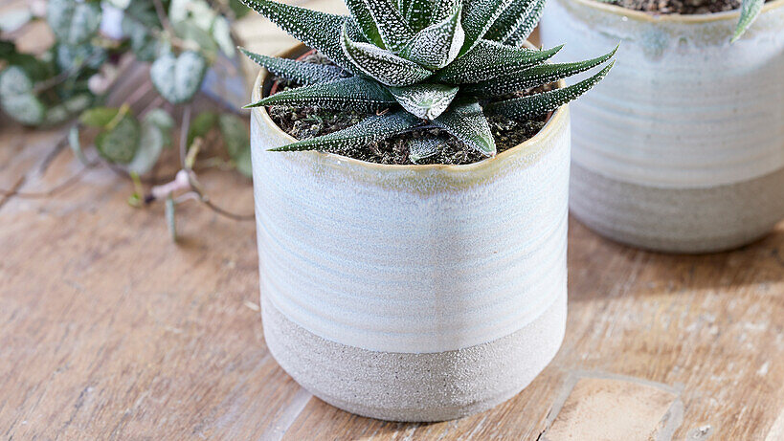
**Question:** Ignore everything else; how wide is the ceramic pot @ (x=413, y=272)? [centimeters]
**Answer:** 10.3 cm

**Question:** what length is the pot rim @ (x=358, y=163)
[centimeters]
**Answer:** 10.2 cm

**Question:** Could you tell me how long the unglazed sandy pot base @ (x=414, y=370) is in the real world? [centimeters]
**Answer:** 9.3 cm

